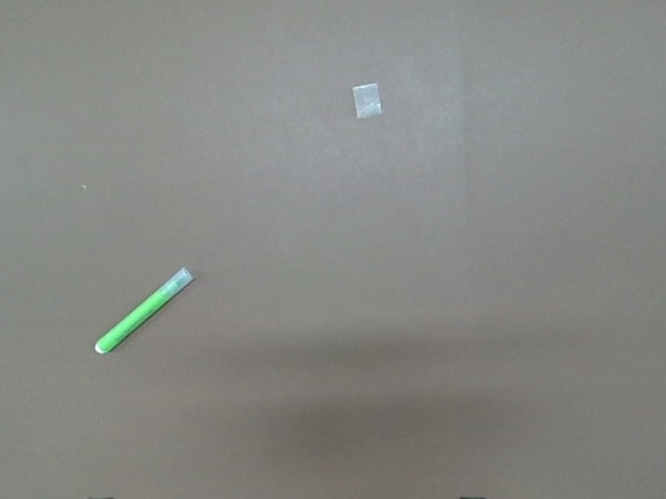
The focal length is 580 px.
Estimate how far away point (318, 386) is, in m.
0.61
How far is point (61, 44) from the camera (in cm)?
57.9
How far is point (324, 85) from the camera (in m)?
0.56
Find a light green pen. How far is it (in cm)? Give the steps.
Location: (142, 314)
Opposite edges: (98, 351), (191, 271)
Size in pixels = √((191 - 98)² + (351 - 271)²) = 123 px
Physical size ≈ 13.5 cm
Depth = focal length × physical size / size in pixels = 580 × 13.5 / 123 = 63.7 cm
